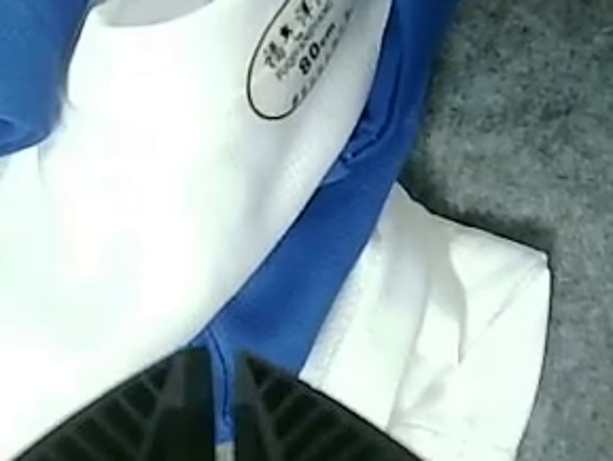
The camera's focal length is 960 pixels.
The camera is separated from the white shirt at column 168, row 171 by 17.1 cm.
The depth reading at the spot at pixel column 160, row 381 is 12.3 cm.
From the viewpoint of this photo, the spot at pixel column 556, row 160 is 23.6 cm away.
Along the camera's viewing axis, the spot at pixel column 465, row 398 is 23.8 cm out.
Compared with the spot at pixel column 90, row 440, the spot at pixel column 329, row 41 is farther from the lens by 6.4 cm.
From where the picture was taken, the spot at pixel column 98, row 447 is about 10.9 cm away.
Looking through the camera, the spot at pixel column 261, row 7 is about 15.7 cm away.
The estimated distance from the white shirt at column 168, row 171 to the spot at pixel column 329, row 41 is 3.8 cm.
